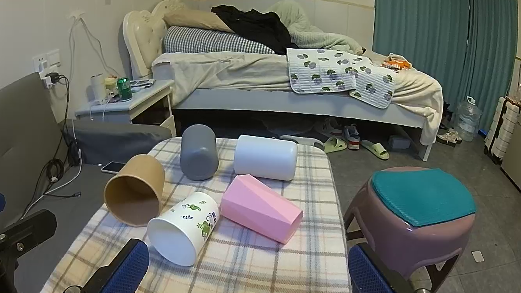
Prompt: The teal cushion and the white cactus-print cup near [185, 227]: which is further from the camera?
Response: The teal cushion.

Prompt: gripper aperture needed for the grey cup near [198, 153]?
Response: 2.6 in.

Prompt: How far from the camera would you say the plain white cup near [265, 157] is?
Response: 15.7 in.

Prompt: Is the pink faceted cup near [261, 209] or the brown paper cup near [136, 195] the nearer one?
Response: The pink faceted cup.

